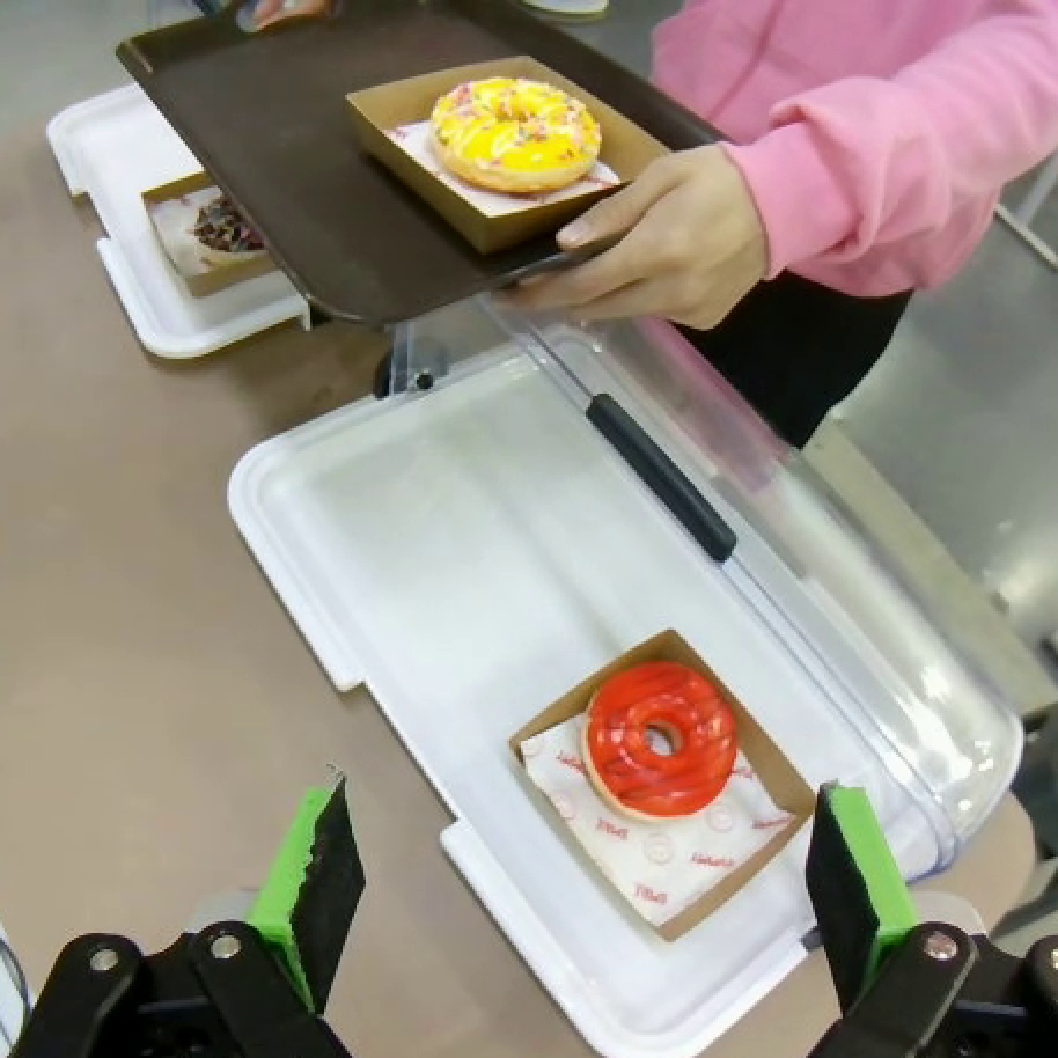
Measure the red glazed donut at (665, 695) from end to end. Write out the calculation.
Physical size ≈ 9.1 cm
Edge pixels: (660, 663), (660, 818)
Size in the image = 818 − 663 = 155 px
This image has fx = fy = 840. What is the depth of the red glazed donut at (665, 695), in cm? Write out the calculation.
Depth = focal length × physical size / size in the image = 840 × 9.1 / 155 = 49.3 cm
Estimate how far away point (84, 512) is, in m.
0.510
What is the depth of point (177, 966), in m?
0.090
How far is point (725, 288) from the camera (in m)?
0.401
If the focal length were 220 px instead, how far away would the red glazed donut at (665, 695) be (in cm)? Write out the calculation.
Depth = focal length × physical size / size in the image = 220 × 9.1 / 155 = 12.9 cm
